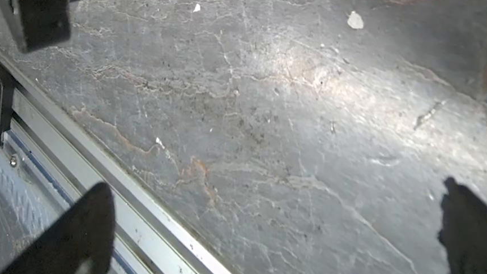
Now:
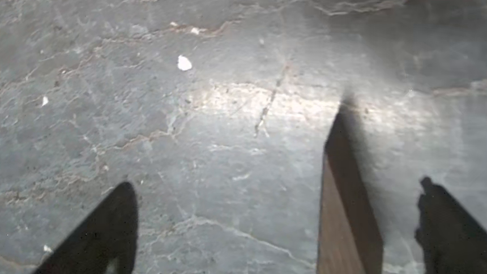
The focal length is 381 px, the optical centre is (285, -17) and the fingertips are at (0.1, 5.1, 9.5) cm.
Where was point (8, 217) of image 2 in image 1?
[133, 99]
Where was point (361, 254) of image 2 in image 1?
out of view
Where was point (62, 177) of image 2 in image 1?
[192, 84]
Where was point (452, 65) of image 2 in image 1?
out of view
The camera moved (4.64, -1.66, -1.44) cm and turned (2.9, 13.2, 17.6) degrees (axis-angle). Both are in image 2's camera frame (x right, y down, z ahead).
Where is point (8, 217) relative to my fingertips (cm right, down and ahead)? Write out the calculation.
Match in image 1: (133, 99)
Lens distortion: small
Without the rotation = (133, 99) rotated by (-2.9, -13.2, -17.6) degrees = (70, 197)
Disparity in x = 70 - 8 = 62 px
Pixels from centre = 70 - 285 = -215 px
Depth = (focal length · move right - pixels from centre · move ahead) / disparity = (381 · 4.64 - (-215) · (-1.44)) / 62 = (1767.84 - 309.6) / 62 = 1458.24 / 62 = 23.5 cm
Right of the camera ≈ -17.1 cm
Down from the camera ≈ 13.5 cm
Offset = (right, down, depth) - fingertips = (-17.1, 13.5, 23.5) - (0.1, 5.1, 9.5) = (-17.2, 8.4, 14.0) cm
If I closed now, would that point be between the fingertips? no
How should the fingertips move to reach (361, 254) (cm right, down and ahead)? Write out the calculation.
Match in image 1: out of view, so can't triangulate
Estimated depth ≈ 13.9 cm
Right of the camera ≈ 2.8 cm
Down from the camera ≈ 9.2 cm
Offset = (right, down, depth) - fingertips = (2.8, 9.2, 13.9) - (0.1, 5.1, 9.5) = (2.7, 4.1, 4.4) cm
If I closed now, would that point be between the fingertips? no
